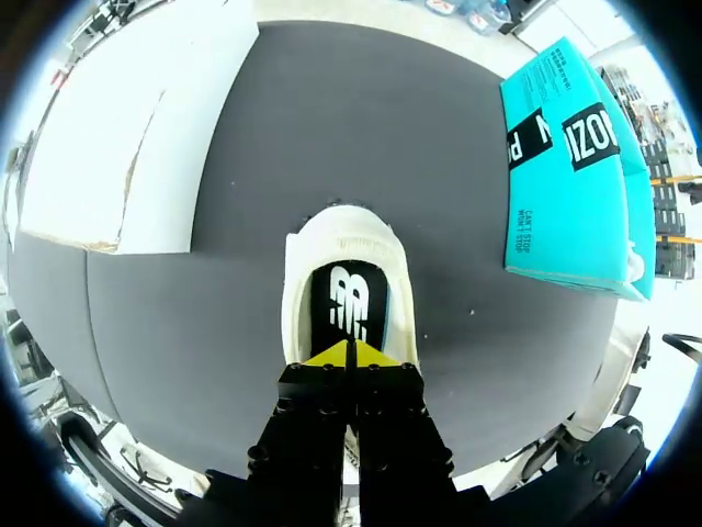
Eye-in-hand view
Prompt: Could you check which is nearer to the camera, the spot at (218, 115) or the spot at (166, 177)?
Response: the spot at (166, 177)

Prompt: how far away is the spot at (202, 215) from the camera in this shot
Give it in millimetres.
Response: 185 mm

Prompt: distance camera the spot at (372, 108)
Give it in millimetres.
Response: 201 mm

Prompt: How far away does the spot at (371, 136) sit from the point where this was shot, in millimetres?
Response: 203 mm

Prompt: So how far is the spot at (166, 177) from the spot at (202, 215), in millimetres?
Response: 63 mm

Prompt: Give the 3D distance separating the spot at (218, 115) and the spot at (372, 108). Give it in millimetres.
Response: 161 mm

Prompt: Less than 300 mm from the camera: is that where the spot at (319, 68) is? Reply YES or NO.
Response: YES

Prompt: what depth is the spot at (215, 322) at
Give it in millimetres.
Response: 192 mm

